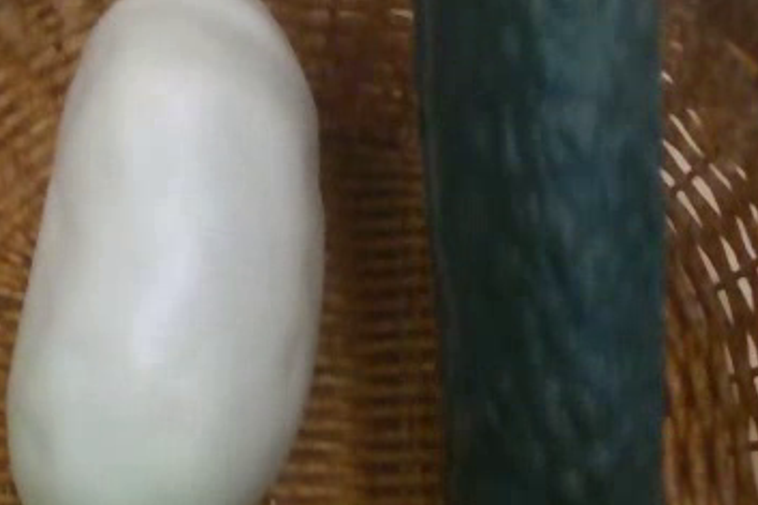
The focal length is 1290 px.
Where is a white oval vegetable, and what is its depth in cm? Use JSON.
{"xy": [168, 334], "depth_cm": 23.9}
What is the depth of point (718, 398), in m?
0.258
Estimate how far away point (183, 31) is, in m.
0.255
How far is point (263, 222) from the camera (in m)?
0.249
